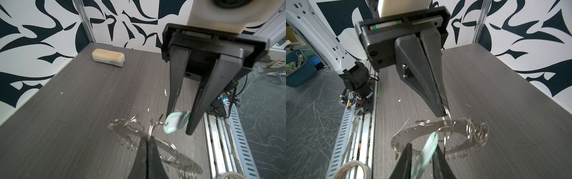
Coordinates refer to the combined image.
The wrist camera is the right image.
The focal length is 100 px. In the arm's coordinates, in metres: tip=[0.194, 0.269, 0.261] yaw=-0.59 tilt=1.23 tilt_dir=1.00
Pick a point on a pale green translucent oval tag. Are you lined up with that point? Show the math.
Pale green translucent oval tag: pixel (430, 143)
Where the gripper would land, going straight down: (421, 147)
Gap right in the picture ≈ 0.008 m
Gap up in the picture ≈ 0.001 m
Picture right, in the arm's axes = (cos(yaw), sin(yaw)) = (cos(-0.59), sin(-0.59)) = (0.831, -0.556)
Picture up, in the arm's axes = (-sin(yaw), cos(yaw)) = (0.556, 0.831)
Move = gap right × picture right + gap up × picture up = 0.008 × (0.831, -0.556) + 0.001 × (0.556, 0.831) = (0.007, -0.004) m
New position = tip + move = (0.194, 0.269) + (0.007, -0.004) = (0.201, 0.265) m
Length of the move = √(0.007² + (-0.004)²) = 0.008 m
Lined up (within 0.02 m)? 0.008 < 0.02, so yes
